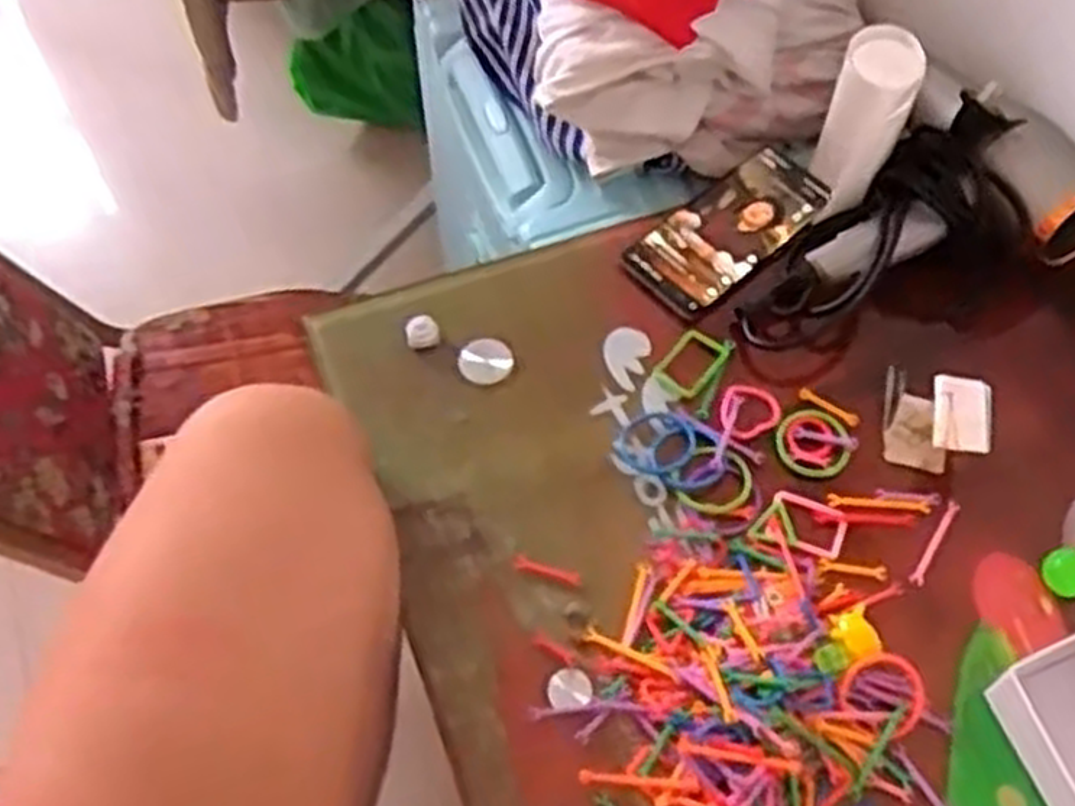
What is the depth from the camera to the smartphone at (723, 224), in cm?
81.5
